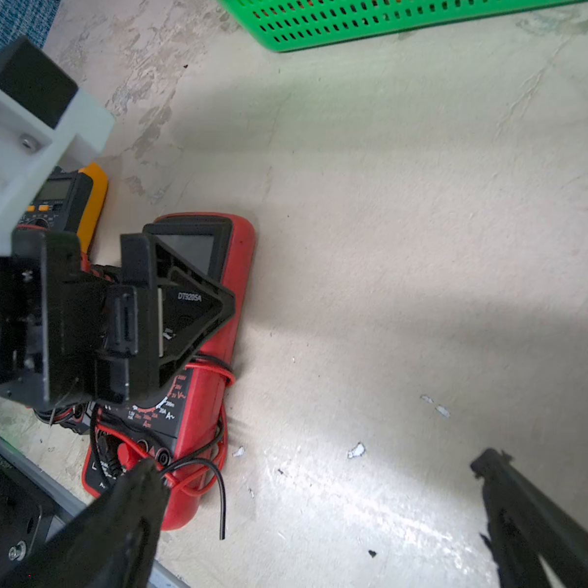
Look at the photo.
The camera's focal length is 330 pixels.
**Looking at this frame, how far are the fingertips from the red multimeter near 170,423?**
around 5.5 inches

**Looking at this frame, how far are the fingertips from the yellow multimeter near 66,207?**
around 13.5 inches

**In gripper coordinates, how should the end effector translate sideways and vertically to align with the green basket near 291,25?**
left: 0.9 inches, then up: 5.6 inches

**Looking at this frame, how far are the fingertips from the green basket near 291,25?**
around 10.9 inches

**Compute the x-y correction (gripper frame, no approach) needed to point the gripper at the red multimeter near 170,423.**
left: 3.6 inches, then down: 2.7 inches

